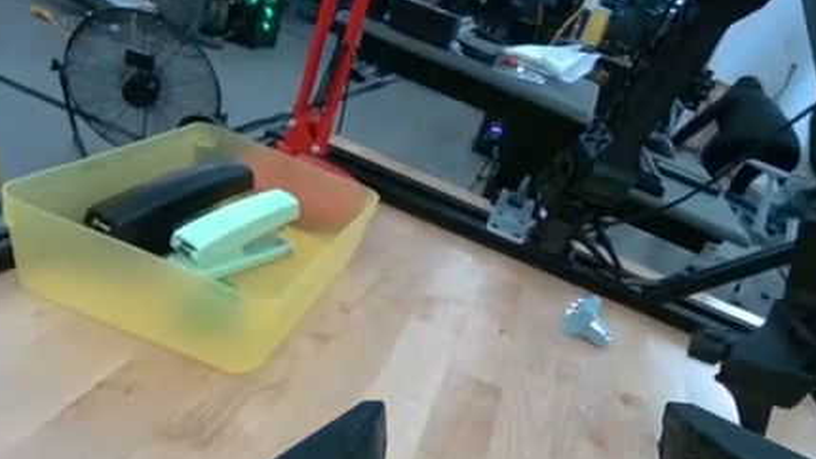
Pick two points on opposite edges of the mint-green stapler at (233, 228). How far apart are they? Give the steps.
Real span ≈ 5.2 cm
Opposite edges: (226, 206), (247, 267)
Span in the image = sqrt((247 - 226)^2 + (267 - 206)^2) = 65 px
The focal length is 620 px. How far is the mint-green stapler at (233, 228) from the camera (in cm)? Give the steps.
Depth = focal length * real span / span in the image = 620 * 5.2 / 65 = 49.6 cm
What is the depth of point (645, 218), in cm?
103.1
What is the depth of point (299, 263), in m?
0.561
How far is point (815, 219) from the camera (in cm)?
43.5
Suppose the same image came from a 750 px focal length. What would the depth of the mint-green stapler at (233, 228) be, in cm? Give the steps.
Depth = focal length * real span / span in the image = 750 * 5.2 / 65 = 60.0 cm
